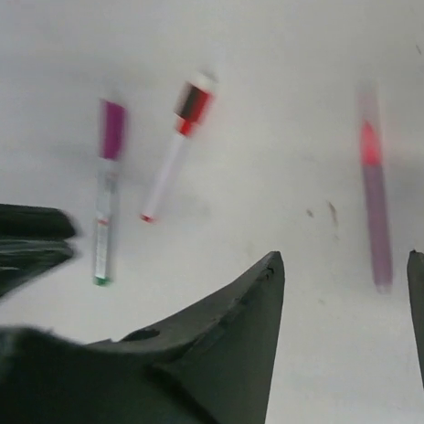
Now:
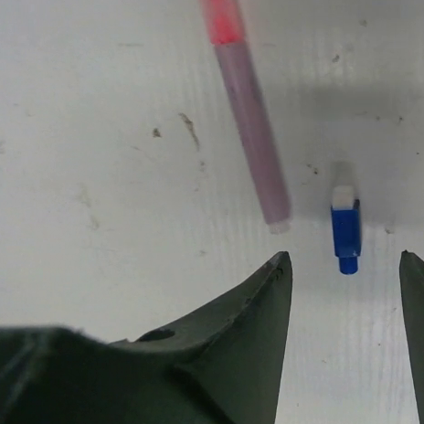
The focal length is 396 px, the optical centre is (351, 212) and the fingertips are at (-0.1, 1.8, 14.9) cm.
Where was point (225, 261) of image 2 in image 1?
[337, 311]
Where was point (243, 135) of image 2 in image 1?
[369, 222]
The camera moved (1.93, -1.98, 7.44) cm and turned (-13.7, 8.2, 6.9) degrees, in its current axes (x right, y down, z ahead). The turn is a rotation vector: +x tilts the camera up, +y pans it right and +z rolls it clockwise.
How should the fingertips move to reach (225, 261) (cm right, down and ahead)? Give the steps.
In image 1: (337, 311)
Lens distortion: small
With the camera's turn undone = (337, 311) rotated by (13.7, -8.2, -6.9) degrees = (287, 219)
Disparity in x = 287 − 225 = 62 px
Pixels from centre = 287 − 351 = -64 px
Depth = (focal length × move right − pixels from centre × move ahead) / disparity = (396 × 1.93 − (-64) × 7.44) / 62 = (764.28 − (-476.16)) / 62 = 1240.44 / 62 = 20.0 cm
Right of the camera = (x − centre x) × depth / focal length = (225 − 351) × 20.0 / 396 = -6.4 cm
Down from the camera = (y − centre y) × depth / focal length = (261 − 212) × 20.0 / 396 = 2.5 cm
Offset = (right, down, depth) − fingertips = (-6.4, 2.5, 20.0) − (-0.1, 1.8, 14.9) = (-6.3, 0.7, 5.1) cm
Between the fingers? no
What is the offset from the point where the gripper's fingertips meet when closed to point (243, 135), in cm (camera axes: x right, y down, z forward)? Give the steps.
In image 1: (369, 222)
Lens distortion: small
With the camera's turn undone = (369, 222) rotated by (13.7, -8.2, -6.9) degrees = (307, 127)
Disparity in x = 307 − 243 = 64 px
Pixels from centre = 307 − 351 = -44 px
Depth = (focal length × move right − pixels from centre × move ahead) / disparity = (396 × 1.93 − (-44) × 7.44) / 64 = (764.28 − (-327.36)) / 64 = 1091.64 / 64 = 17.1 cm
Right of the camera = (x − centre x) × depth / focal length = (243 − 351) × 17.1 / 396 = -4.7 cm
Down from the camera = (y − centre y) × depth / focal length = (135 − 212) × 17.1 / 396 = -3.3 cm
Offset = (right, down, depth) − fingertips = (-4.7, -3.3, 17.1) − (-0.1, 1.8, 14.9) = (-4.6, -5.1, 2.2) cm
Between the fingers? no
